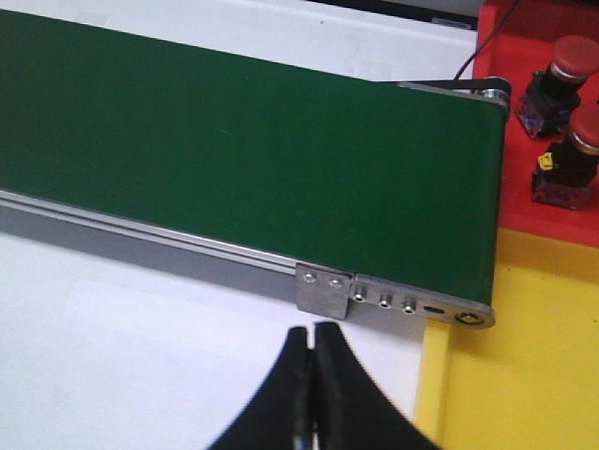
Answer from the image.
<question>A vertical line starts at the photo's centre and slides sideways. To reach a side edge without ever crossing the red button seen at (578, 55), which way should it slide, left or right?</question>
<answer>left</answer>
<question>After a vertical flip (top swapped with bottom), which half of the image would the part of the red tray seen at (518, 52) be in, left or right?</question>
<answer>right</answer>
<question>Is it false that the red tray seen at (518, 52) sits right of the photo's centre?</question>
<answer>no</answer>
